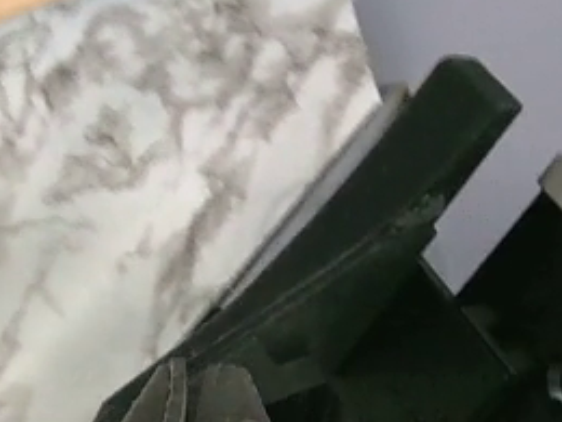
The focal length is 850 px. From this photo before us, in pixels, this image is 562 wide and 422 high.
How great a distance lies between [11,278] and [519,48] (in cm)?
42.7

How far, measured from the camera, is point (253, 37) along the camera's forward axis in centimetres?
53.5

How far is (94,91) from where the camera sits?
16.50 inches

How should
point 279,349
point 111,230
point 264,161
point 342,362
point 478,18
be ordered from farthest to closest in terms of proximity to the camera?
1. point 478,18
2. point 264,161
3. point 111,230
4. point 342,362
5. point 279,349

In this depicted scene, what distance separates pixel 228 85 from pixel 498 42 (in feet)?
0.787

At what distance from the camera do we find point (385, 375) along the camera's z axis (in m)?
0.226

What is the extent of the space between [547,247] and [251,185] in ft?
1.097

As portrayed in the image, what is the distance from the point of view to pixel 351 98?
0.640m

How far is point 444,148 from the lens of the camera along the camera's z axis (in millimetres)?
194

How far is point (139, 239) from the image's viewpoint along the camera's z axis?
1.452 feet

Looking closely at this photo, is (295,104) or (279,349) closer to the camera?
(279,349)

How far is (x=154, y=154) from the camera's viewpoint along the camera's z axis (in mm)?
455

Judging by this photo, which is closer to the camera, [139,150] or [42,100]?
[42,100]

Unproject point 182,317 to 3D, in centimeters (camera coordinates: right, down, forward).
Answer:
(-5.5, 6.0, 47.0)

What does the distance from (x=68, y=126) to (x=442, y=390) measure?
0.828ft

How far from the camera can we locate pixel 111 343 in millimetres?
422

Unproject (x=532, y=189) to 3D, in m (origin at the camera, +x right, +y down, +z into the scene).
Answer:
(0.206, -0.017, 0.709)

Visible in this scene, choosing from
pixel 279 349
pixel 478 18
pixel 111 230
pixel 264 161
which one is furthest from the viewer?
pixel 478 18

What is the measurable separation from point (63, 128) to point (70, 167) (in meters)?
0.019

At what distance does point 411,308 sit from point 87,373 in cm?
23.2

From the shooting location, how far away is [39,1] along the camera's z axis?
0.366m

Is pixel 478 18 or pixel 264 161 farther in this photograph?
pixel 478 18

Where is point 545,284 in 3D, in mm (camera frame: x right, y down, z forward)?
(64, 18, 208)
